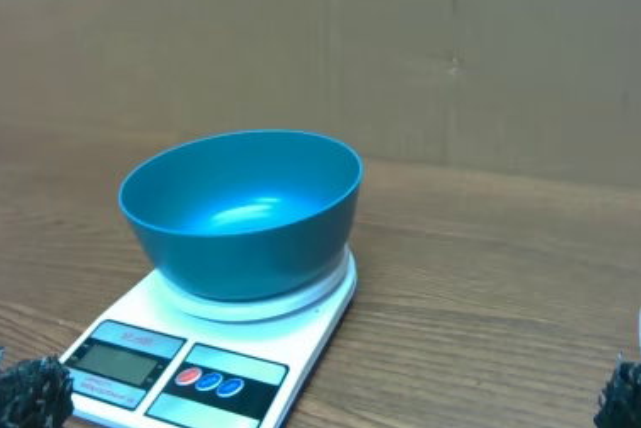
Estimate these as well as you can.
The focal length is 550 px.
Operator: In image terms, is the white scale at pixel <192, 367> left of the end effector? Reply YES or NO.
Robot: YES.
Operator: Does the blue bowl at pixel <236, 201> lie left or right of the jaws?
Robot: Left.
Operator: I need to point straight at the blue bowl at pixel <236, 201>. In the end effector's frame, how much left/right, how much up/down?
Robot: 4 inches left, 5 inches down.
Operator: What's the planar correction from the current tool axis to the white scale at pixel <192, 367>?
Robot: 4 inches left, 7 inches down.
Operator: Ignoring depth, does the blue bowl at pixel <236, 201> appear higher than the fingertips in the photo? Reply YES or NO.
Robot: YES.
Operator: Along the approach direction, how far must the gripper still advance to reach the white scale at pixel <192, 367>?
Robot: About 7 inches.
